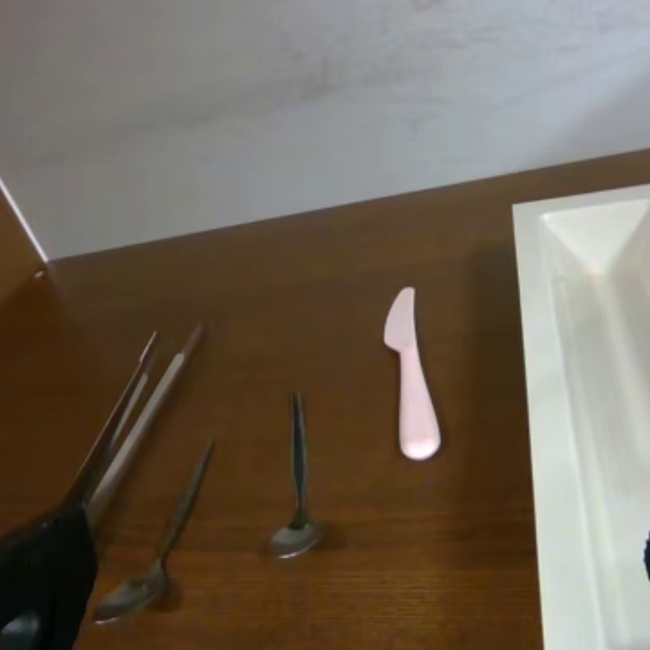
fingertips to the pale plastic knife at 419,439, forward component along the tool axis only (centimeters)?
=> 18.6 centimeters.
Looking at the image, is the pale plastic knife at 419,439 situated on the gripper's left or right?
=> Right.
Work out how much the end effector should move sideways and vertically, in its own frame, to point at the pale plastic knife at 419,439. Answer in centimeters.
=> 2.4 centimeters to the right / 12.2 centimeters down.
